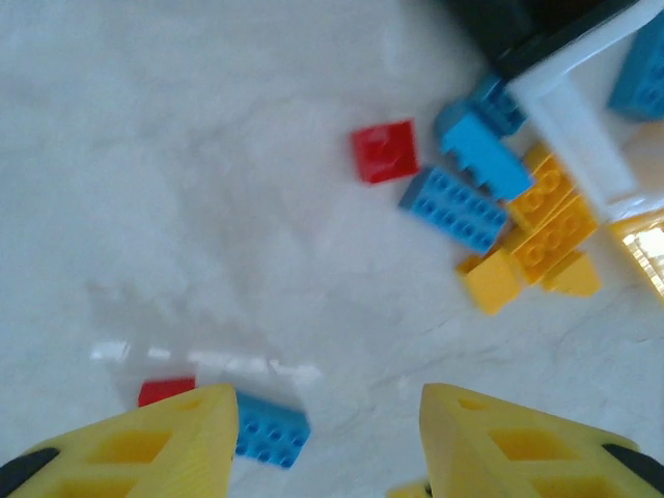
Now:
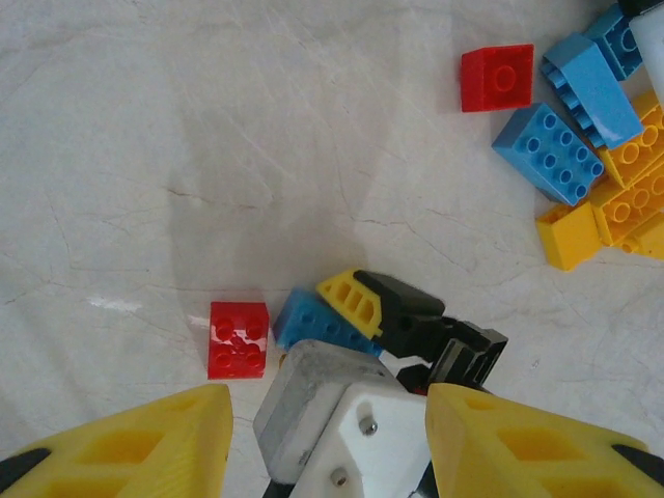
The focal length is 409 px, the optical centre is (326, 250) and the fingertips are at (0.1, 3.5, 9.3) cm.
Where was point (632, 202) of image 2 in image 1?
[544, 244]
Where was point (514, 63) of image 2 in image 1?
[396, 138]
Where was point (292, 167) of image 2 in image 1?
[202, 254]
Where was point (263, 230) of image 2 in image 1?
[183, 312]
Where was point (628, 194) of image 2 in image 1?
[538, 237]
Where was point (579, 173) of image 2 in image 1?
[483, 226]
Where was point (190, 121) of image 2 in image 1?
[98, 226]
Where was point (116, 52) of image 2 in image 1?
[23, 174]
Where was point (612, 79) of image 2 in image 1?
[495, 140]
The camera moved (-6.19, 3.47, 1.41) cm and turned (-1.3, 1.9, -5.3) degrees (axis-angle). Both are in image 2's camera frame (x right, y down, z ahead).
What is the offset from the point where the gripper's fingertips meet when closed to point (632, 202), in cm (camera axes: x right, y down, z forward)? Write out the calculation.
Match in image 1: (544, 244)
Lens distortion: small
With the camera's turn undone = (544, 244) rotated by (1.3, -1.9, 5.3) degrees = (527, 254)
Shift in x = 527 - 632 = -105 px
Pixels from centre = 527 - 326 = 201 px
Depth = (focal length * move right - pixels from centre * move ahead) / shift = (409 * (-6.19) - 201 * 1.41) / (-105) = (-2531.71 - 283.41) / (-105) = -2815.12 / (-105) = 26.8 cm
Right of the camera ~ 20.4 cm
Down from the camera ~ -3.2 cm
From the fingertips = (right, down, depth) - fingertips = (20.4, -3.2, 26.8) - (0.1, 3.5, 9.3) = (20.3, -6.7, 17.5) cm
Is that point where the fingertips would close? no
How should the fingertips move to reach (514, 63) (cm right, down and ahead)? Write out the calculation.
Match in image 1: (396, 138)
Lens distortion: small
With the camera's turn undone = (396, 138) rotated by (1.3, -1.9, 5.3) degrees = (393, 135)
Shift in x = 393 - 514 = -121 px
Pixels from centre = 393 - 326 = 67 px
Depth = (focal length * move right - pixels from centre * move ahead) / shift = (409 * (-6.19) - 67 * 1.41) / (-121) = (-2531.71 - 94.47) / (-121) = -2626.18 / (-121) = 21.7 cm
Right of the camera = (x - centre x) * depth / focal length = (514 - 326) * 21.7 / 409 = 10.0 cm
Down from the camera = (y - centre y) * depth / focal length = (63 - 250) * 21.7 / 409 = -9.9 cm
From the fingertips = (right, down, depth) - fingertips = (10.0, -9.9, 21.7) - (0.1, 3.5, 9.3) = (9.9, -13.4, 12.4) cm
Is that point where the fingertips would close? no
